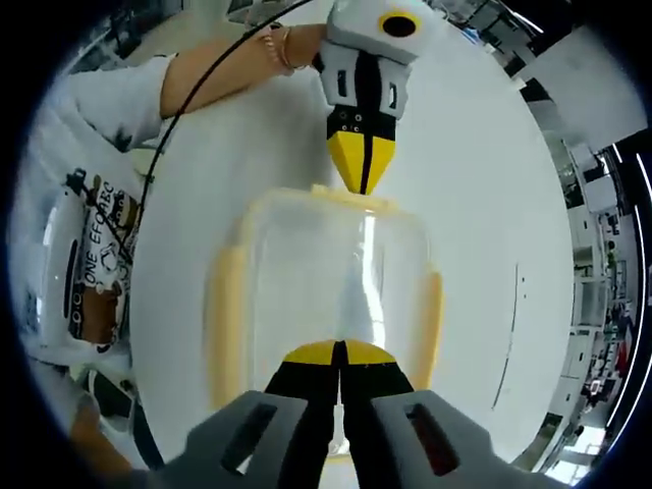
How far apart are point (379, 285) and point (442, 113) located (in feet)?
1.120

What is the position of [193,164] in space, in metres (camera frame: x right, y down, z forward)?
(-0.164, -0.094, 0.189)

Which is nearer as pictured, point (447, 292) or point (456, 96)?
point (447, 292)

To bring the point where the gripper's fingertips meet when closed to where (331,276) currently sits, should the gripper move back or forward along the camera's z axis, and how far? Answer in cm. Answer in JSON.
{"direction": "forward", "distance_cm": 8.4}

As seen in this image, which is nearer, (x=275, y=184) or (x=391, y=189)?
(x=275, y=184)

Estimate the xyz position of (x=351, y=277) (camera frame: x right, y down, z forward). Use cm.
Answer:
(1.4, 3.0, 21.7)

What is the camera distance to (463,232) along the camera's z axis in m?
0.269

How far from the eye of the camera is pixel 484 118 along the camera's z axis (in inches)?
14.39

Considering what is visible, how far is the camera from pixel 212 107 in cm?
20.3

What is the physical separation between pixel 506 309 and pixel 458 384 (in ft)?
0.517

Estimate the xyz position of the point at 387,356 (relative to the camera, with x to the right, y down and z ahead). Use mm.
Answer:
(23, 50, 89)

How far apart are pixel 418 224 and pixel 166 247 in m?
0.287

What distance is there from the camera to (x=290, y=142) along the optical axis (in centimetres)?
22.3

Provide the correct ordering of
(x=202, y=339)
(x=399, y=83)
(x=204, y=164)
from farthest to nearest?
(x=204, y=164), (x=202, y=339), (x=399, y=83)

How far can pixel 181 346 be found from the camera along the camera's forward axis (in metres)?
0.159

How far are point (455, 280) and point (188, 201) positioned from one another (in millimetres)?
334

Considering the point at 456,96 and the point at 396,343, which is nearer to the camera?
the point at 396,343

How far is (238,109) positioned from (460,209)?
0.336 m

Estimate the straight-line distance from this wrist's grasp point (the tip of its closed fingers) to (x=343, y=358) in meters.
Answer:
0.039

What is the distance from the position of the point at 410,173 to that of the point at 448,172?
7.9 centimetres

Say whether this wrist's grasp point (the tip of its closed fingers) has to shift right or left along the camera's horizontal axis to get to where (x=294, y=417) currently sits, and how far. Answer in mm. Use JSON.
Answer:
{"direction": "left", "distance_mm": 24}

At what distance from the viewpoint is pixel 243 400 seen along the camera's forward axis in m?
0.052

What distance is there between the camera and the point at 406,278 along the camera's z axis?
0.766 feet

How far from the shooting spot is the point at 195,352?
0.533 feet

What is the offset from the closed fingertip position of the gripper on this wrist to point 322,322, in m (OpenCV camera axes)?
(-0.026, 0.018, 0.075)

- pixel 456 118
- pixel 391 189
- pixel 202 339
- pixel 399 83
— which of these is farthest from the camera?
pixel 456 118

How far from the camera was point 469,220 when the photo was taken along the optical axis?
0.277 m
